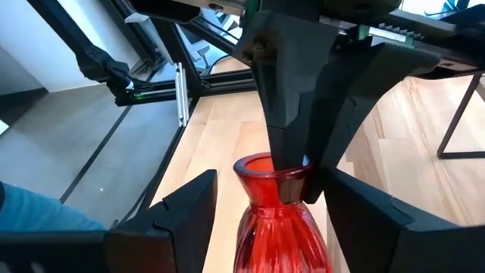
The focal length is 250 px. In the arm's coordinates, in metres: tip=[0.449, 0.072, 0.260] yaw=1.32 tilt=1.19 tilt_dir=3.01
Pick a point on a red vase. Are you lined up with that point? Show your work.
Red vase: at (282, 246)
Where the gripper would land if it went straight down: below the image
Error right in the image: about 0.000 m
Error up in the image: about -0.023 m, ignoring height (the point only appears above the landing spot because of the viewpoint)
Image right, in the arm's axes = (cos(yaw), sin(yaw)) = (cos(1.32), sin(1.32)) = (0.248, 0.969)
Image up, in the arm's axes = (-sin(yaw), cos(yaw)) = (-0.969, 0.248)
Move = error right * image right + error up * image up = 0.000 * (0.248, 0.969) + (-0.023) * (-0.969, 0.248) = (0.022, -0.006) m
Target = tip + move = (0.449, 0.072) + (0.022, -0.006) = (0.471, 0.066) m
Distance to move = sqrt(0.022^2 + (-0.006)^2) = 0.023 m
Lined up (within 0.02 m)? 0.023 >= 0.02, so no
